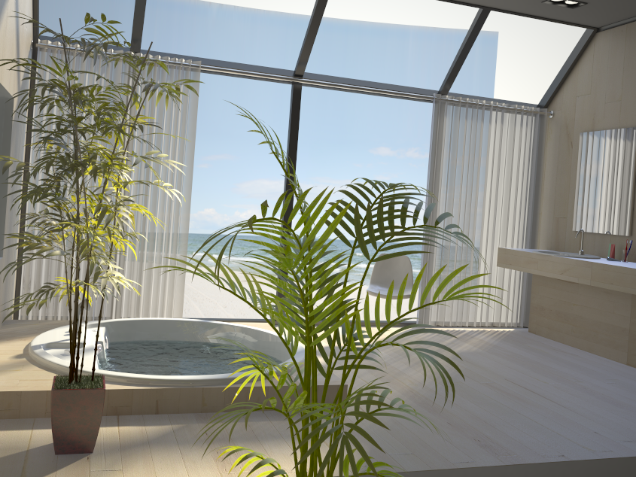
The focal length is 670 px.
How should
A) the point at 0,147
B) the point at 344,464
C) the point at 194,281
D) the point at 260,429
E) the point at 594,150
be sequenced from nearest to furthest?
the point at 344,464 < the point at 260,429 < the point at 0,147 < the point at 594,150 < the point at 194,281

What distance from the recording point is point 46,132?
2.58 metres

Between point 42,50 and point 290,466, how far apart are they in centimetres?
365

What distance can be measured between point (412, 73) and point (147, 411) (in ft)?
46.5

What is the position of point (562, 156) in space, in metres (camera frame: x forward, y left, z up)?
(6.11, -2.25, 0.75)

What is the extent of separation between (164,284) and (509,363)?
266 centimetres

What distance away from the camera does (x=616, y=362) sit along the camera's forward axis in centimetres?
522

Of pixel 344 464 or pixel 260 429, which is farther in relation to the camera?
pixel 260 429

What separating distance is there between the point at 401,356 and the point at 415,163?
11855mm

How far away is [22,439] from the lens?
110 inches

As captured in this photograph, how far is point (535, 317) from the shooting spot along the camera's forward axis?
618cm

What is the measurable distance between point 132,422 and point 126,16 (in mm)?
13397

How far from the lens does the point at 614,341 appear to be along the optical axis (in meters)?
5.26

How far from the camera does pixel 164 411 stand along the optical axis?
3232 millimetres

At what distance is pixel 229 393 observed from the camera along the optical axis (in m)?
3.33

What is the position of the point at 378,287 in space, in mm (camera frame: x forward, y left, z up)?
(5565, -500, -407)

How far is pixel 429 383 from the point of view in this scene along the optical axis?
417cm

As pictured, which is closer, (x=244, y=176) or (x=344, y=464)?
(x=344, y=464)

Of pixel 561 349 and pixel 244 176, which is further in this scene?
pixel 244 176

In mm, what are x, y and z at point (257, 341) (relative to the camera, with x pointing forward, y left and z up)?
(4607, 418, -707)

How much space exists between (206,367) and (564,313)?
3307 mm

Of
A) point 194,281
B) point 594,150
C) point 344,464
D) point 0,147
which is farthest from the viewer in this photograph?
point 194,281

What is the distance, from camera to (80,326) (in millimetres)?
2724
